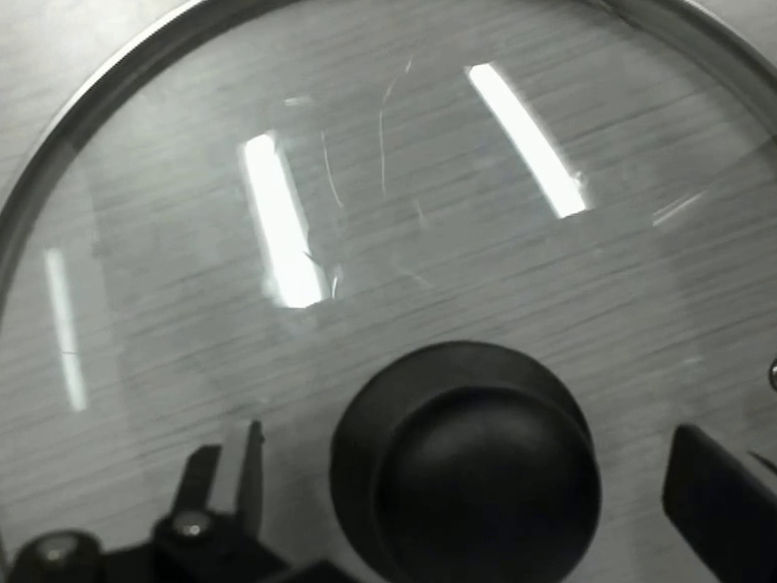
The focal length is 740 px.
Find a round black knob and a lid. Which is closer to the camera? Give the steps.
Round black knob: at (463, 457), depth ~ 14.5 cm
Lid: at (341, 184), depth ~ 19.1 cm
Depths: 14.5 < 19.1
Closer: round black knob
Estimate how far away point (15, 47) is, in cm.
18.6
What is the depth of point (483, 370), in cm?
15.5
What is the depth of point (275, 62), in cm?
18.7
